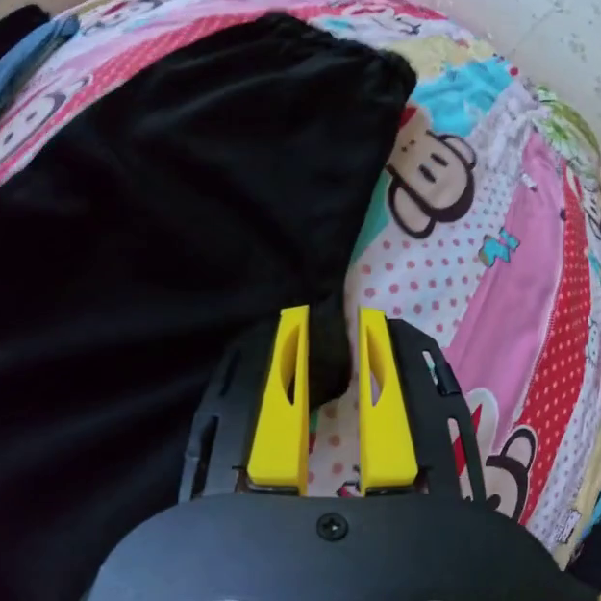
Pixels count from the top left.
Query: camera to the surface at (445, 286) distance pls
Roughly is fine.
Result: 22 centimeters.
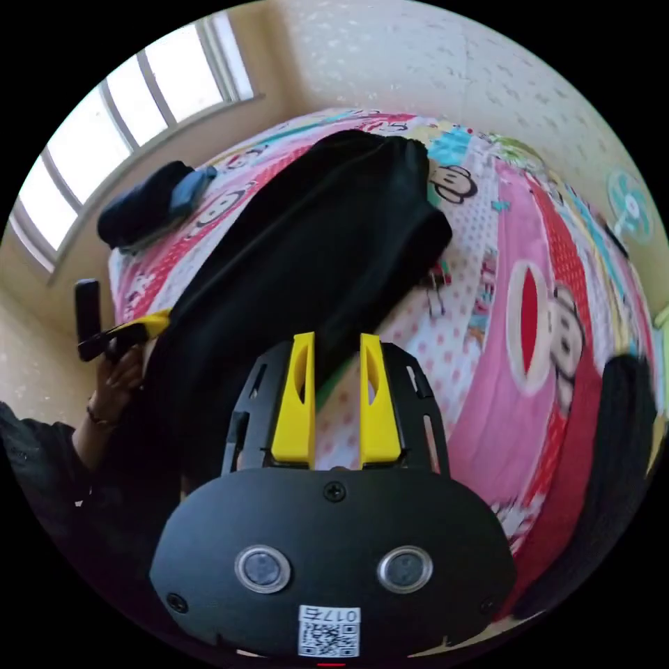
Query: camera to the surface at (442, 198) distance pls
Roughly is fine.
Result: 25 centimeters.
